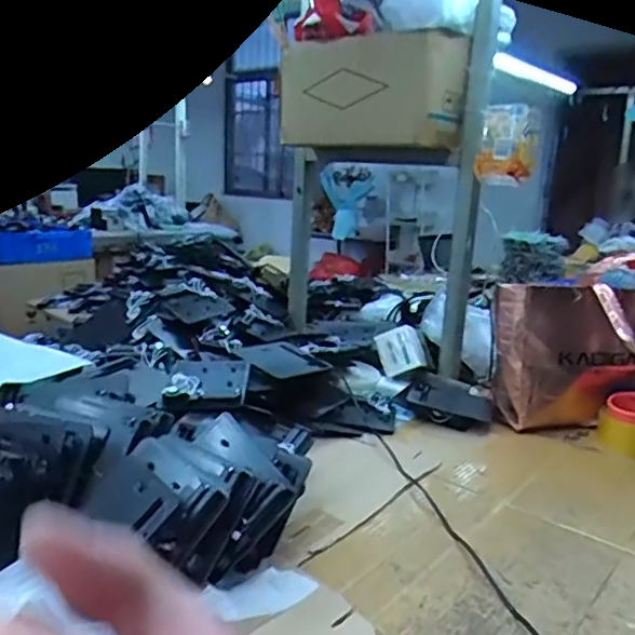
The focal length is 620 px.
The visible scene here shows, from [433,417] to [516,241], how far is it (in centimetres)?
149.0

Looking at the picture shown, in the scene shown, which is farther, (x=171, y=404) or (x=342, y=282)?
(x=342, y=282)

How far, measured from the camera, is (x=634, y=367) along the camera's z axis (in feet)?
3.293

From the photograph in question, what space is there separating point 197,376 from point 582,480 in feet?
1.853

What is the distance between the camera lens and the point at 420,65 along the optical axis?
1029 millimetres

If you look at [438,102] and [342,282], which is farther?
[342,282]

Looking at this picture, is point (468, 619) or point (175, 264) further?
point (175, 264)

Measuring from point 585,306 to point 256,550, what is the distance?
0.661m

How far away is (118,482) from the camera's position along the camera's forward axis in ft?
1.961

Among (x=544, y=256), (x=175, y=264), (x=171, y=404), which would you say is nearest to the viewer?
(x=171, y=404)

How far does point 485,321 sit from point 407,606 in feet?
2.207

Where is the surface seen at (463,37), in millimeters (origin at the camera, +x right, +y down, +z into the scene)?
(248, -474, 1051)

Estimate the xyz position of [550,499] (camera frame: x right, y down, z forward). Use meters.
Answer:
(0.295, 0.231, 0.787)

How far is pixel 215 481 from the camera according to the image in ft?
1.869

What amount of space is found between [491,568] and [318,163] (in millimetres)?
920

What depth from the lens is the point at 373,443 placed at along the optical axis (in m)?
0.914

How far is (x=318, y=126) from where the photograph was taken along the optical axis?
3.907 feet

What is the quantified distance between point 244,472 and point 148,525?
0.332ft

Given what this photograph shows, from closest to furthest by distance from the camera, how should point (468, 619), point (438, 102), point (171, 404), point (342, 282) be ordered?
point (468, 619) < point (171, 404) < point (438, 102) < point (342, 282)

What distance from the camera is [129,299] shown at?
4.174 feet

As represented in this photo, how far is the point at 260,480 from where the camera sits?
0.576 m

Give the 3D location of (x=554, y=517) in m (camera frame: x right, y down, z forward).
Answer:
(0.286, 0.242, 0.749)

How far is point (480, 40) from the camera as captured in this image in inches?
41.54
